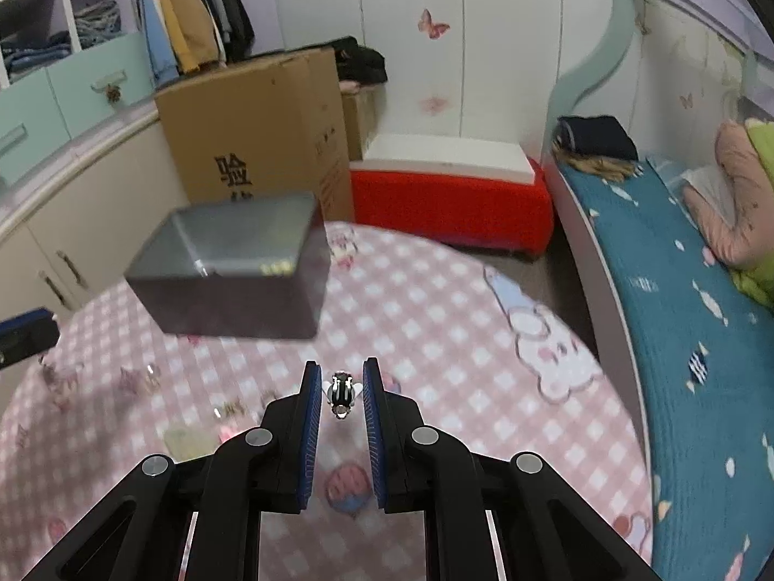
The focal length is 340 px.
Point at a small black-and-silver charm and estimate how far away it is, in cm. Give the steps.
Position in the image: (341, 391)
Edge pixels: (330, 404), (353, 378)
Apparent size = √((353 − 330)² + (404 − 378)²) = 35 px
Real size ≈ 1.3 cm
Depth = focal length × real size / apparent size = 340 × 1.3 / 35 = 12.6 cm
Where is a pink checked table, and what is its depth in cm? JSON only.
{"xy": [454, 367], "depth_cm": 21.6}
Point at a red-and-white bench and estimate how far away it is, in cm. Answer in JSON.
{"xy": [449, 191], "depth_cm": 112.9}
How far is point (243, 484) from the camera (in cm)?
6.2
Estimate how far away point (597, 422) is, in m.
0.163
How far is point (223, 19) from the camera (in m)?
0.899
